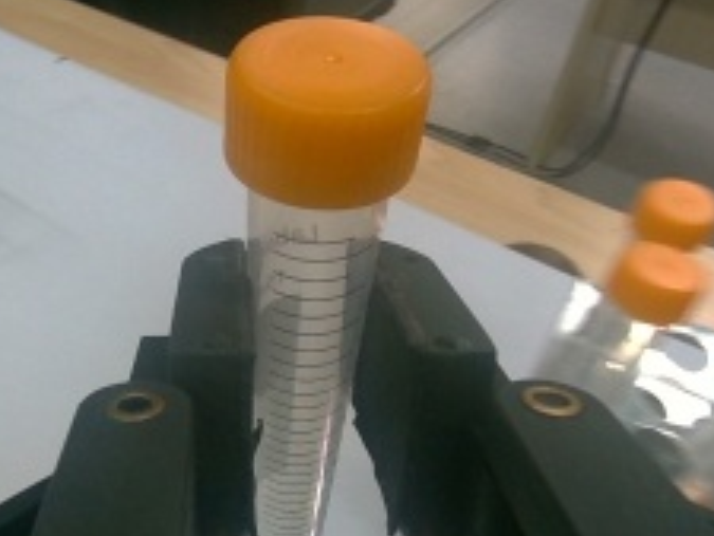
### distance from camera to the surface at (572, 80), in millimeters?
1577

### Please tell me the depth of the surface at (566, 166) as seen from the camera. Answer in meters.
1.691

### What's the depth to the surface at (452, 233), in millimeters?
388

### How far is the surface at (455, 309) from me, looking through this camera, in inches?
3.4

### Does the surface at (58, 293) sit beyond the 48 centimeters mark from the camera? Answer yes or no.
no

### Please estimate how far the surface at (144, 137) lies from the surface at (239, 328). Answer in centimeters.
37.1

